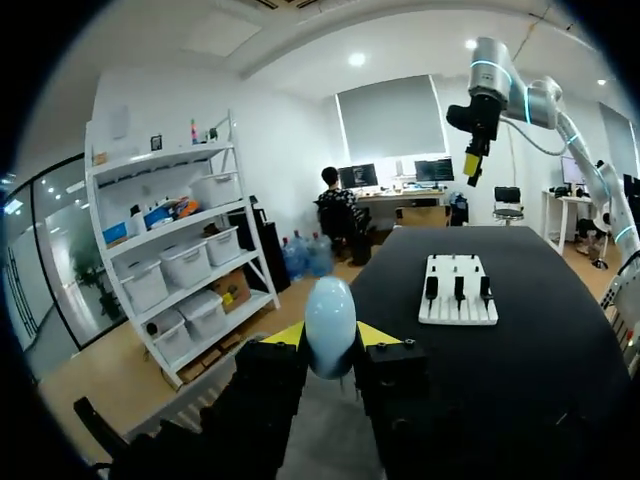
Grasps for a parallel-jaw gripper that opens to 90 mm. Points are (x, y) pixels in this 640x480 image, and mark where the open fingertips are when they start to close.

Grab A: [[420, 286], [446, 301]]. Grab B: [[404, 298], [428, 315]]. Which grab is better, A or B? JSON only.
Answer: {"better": "A", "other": "misses"}

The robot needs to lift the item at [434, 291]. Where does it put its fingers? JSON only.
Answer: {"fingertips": [[421, 295], [442, 295]]}

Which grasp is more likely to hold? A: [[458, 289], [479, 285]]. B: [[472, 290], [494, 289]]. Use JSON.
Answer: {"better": "B", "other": "slips"}

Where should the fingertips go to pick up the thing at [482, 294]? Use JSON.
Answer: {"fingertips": [[472, 289], [496, 297]]}

